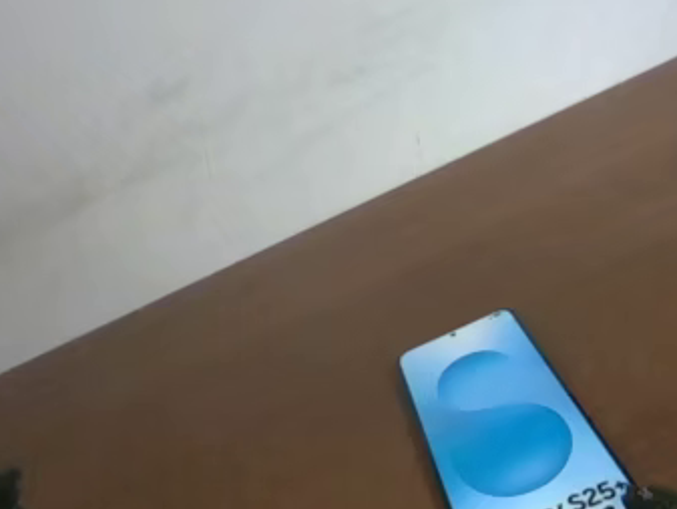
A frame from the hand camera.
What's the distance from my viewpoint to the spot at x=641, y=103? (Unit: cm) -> 57.1 cm.
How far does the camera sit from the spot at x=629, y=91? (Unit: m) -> 0.601 m.
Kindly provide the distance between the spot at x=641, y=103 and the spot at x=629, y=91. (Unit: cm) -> 3.4 cm.
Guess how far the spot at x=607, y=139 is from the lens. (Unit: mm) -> 541 mm.
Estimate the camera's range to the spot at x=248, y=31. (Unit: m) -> 0.561 m.
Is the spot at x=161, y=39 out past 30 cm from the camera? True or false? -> True.
